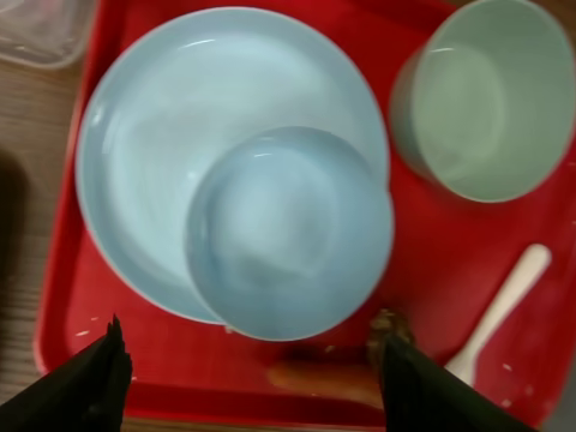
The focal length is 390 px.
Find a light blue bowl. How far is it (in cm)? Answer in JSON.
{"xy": [291, 227], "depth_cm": 26.1}
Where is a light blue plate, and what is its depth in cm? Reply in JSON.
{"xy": [234, 73], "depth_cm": 23.8}
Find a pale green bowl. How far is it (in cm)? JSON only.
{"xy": [485, 100], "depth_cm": 28.4}
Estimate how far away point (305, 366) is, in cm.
27.4
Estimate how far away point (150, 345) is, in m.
0.255
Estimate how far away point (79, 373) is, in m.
0.071
